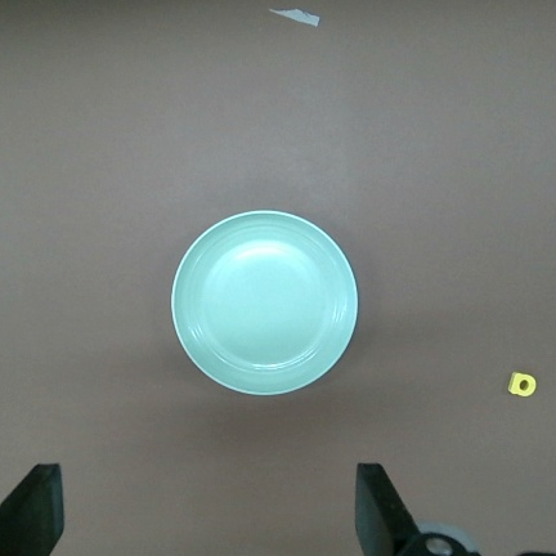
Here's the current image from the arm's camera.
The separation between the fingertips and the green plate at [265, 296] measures 385 millimetres.
